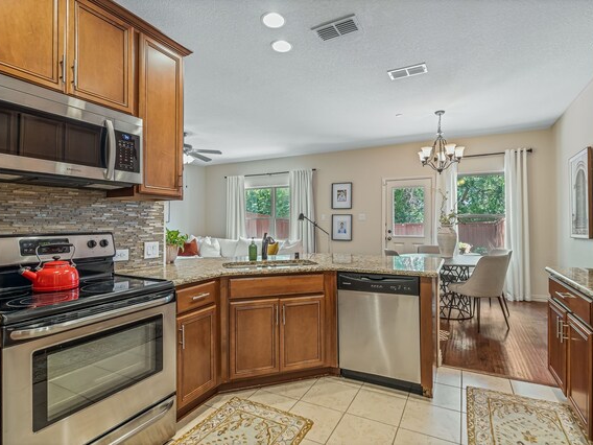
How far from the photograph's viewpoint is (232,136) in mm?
5416

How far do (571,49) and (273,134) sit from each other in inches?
146

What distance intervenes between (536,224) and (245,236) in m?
5.34

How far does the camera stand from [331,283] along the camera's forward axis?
2473 millimetres

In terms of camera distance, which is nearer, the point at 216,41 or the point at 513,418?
the point at 513,418

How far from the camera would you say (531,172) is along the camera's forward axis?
4.84 metres

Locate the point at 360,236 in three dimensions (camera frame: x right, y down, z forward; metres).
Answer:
(1.20, 0.26, 6.16)

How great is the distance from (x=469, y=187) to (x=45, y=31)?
215 inches

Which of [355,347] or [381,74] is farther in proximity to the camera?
[381,74]

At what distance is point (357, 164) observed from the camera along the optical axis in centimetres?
617

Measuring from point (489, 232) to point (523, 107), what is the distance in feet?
6.74

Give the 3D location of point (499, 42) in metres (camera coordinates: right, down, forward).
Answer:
(1.59, -1.41, 2.55)

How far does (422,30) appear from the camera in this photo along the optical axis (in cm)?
243

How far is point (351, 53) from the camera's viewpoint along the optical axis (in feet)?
9.08

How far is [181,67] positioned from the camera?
2.33 m

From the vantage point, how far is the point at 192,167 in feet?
25.0

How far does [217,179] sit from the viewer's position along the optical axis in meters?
7.81

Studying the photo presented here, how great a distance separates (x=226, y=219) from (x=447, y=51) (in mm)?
5878

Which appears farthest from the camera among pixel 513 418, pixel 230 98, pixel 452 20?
pixel 230 98

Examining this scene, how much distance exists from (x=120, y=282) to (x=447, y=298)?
4139mm

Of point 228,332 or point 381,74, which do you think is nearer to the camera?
point 228,332

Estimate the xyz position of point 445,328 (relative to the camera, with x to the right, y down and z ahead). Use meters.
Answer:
(1.67, 1.19, 3.66)

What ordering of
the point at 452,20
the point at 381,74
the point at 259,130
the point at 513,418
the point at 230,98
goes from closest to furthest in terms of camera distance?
1. the point at 513,418
2. the point at 452,20
3. the point at 381,74
4. the point at 230,98
5. the point at 259,130
